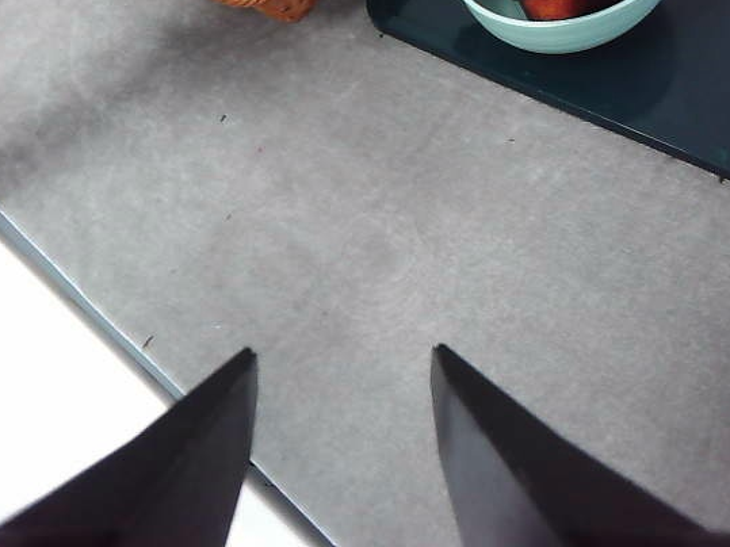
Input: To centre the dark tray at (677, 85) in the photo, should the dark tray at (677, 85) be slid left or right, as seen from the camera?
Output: Left
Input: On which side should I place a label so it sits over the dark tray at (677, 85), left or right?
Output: Right
